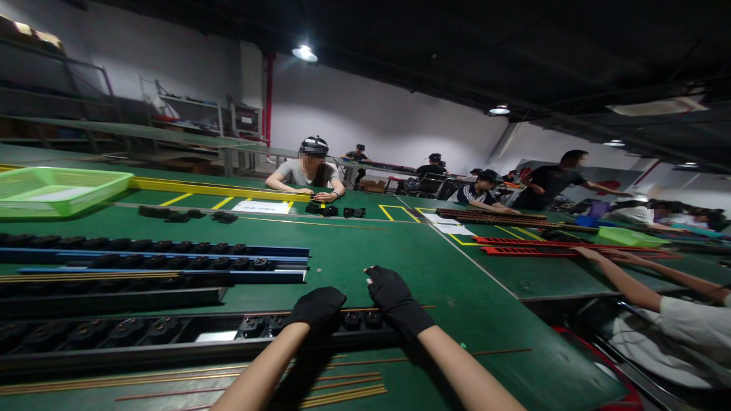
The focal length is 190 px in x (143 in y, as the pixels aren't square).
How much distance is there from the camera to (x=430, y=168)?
3586 mm

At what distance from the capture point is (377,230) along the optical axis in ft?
3.008

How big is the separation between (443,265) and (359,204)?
2.294 ft

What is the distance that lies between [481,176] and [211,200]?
7.930 ft

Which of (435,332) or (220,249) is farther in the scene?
(220,249)

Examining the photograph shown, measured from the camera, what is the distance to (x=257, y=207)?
92.9 cm

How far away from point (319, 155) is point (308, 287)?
1.202m

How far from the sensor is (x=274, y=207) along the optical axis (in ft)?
3.149

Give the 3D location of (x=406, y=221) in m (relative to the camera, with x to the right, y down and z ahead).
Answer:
(0.242, 0.120, 1.072)

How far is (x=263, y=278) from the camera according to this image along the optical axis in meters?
0.468

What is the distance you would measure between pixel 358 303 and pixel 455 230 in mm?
808

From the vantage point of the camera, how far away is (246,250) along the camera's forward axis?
53.1cm

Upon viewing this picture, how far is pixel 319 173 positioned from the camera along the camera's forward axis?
59.15 inches

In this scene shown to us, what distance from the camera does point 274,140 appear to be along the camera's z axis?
20.590 feet

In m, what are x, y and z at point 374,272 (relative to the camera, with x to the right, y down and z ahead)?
(0.023, 0.203, 0.426)

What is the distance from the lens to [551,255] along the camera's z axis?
3.094 ft

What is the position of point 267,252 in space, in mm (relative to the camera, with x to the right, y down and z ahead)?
(-286, 183, 553)

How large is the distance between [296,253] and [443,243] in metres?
0.651

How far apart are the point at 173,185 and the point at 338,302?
1.000 metres
